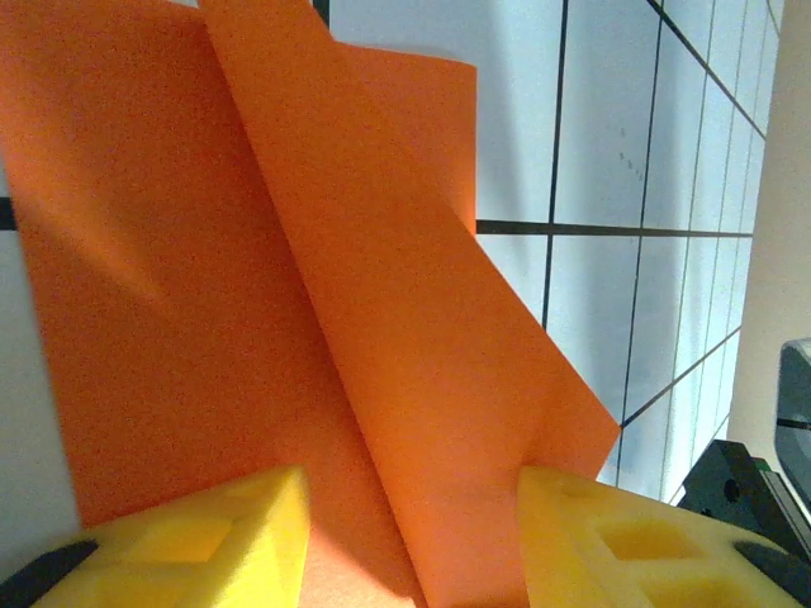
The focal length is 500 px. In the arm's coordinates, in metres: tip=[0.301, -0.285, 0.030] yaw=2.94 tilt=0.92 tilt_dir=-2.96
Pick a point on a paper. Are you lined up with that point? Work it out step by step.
Paper: pixel (254, 253)
Spot straight below the gripper: (368, 471)
Error right in the image ≈ -0.018 m
Error up in the image ≈ 0.044 m
Image right, in the arm's axes = (cos(yaw), sin(yaw)) = (cos(2.94), sin(2.94)) = (-0.980, 0.200)
Image up, in the arm's axes = (-sin(yaw), cos(yaw)) = (-0.200, -0.980)
Move = error right × image right + error up × image up = -0.018 × (-0.980, 0.200) + 0.044 × (-0.200, -0.980) = (0.009, -0.047) m
Target = tip + move = (0.301, -0.285) + (0.009, -0.047) = (0.310, -0.332) m
Distance to move = √(0.009² + (-0.047)²) = 0.048 m
Lined up (within 0.02 m)? 0.048 ≥ 0.02, so no
